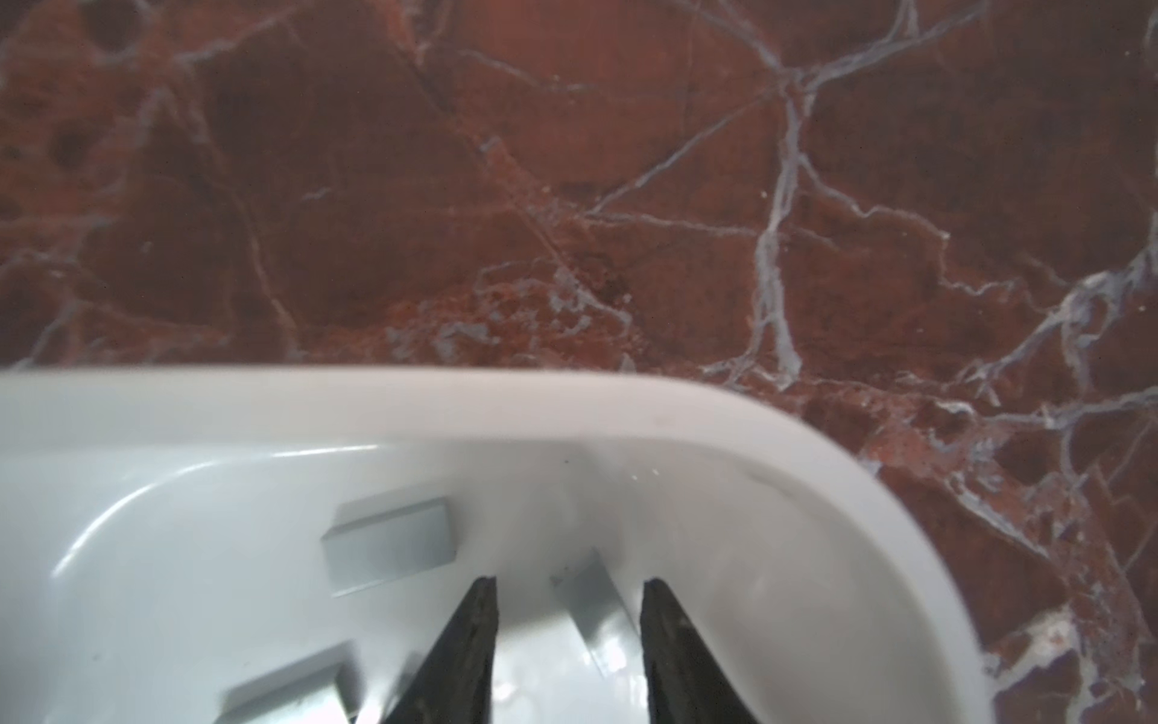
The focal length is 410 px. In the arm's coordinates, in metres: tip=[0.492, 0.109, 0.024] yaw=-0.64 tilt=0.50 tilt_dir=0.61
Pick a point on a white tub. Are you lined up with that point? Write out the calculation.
White tub: at (178, 481)
Spot straight below the gripper: (555, 583)
Gap right in the picture ≈ -0.078 m
Gap up in the picture ≈ 0.029 m
Picture right, in the arm's axes = (cos(yaw), sin(yaw)) = (cos(-0.64), sin(-0.64)) = (0.802, -0.597)
Picture up, in the arm's axes = (-sin(yaw), cos(yaw)) = (0.597, 0.802)
Move = gap right × picture right + gap up × picture up = -0.078 × (0.802, -0.597) + 0.029 × (0.597, 0.802) = (-0.045, 0.070) m
Goal = tip + move = (0.492, 0.109) + (-0.045, 0.070) = (0.447, 0.179) m
Length of the move = √((-0.045)² + 0.070²) = 0.083 m
Lined up (within 0.02 m)? 0.083 ≥ 0.02, so no
